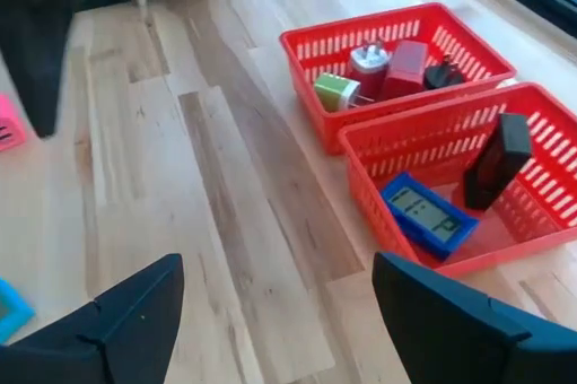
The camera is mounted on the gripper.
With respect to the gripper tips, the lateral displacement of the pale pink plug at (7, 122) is 22.9cm to the left.
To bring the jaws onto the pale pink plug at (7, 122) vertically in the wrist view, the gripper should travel 0.8cm up.
